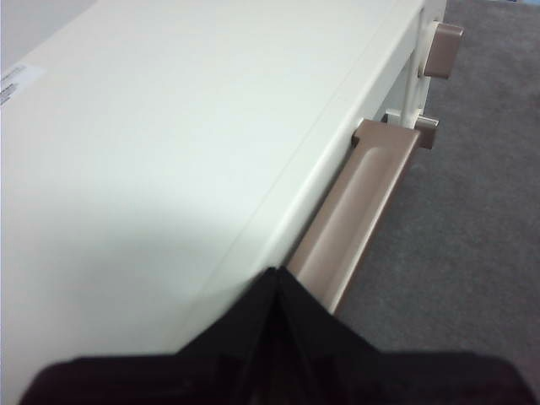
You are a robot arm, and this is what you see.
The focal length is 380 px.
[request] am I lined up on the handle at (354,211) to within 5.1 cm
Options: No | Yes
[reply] Yes
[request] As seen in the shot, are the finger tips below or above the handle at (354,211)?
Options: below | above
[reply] below
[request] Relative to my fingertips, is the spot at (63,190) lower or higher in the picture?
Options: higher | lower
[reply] higher
